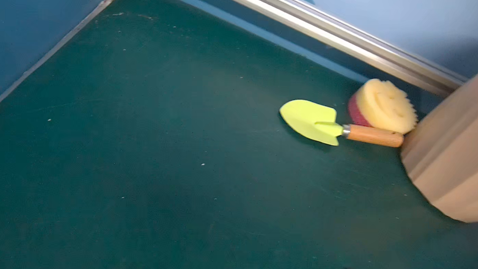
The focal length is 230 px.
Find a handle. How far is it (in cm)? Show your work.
Pixel: (360, 133)
Opposite edges: (343, 130), (403, 141)
Size in pixels = sqrt((403 - 343)**2 + (141 - 130)**2) = 61 px
Physical size ~ 9.6 cm
Distance = focal length * physical size / size in pixels = 230 * 9.6 / 61 = 36.2 cm
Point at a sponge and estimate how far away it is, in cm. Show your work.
Pixel: (381, 107)
Opposite edges: (351, 98), (415, 111)
Size in pixels = sqrt((415 - 351)**2 + (111 - 98)**2) = 65 px
Physical size ~ 10.8 cm
Distance = focal length * physical size / size in pixels = 230 * 10.8 / 65 = 38.2 cm
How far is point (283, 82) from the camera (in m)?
0.40
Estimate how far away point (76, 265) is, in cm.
20.6
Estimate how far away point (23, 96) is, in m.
0.27
